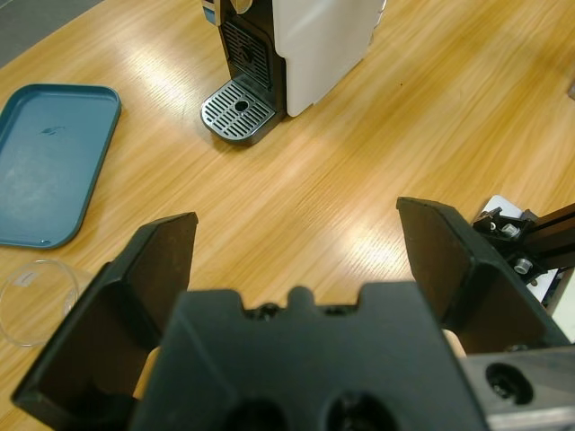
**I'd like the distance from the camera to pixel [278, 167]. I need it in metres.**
0.357 meters

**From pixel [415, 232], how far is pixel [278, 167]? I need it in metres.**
0.275 meters

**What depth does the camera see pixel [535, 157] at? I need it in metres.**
0.372 meters

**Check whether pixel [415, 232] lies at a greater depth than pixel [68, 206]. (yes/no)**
no

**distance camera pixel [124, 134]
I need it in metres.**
0.366 meters

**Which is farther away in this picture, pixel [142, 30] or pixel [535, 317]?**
pixel [142, 30]

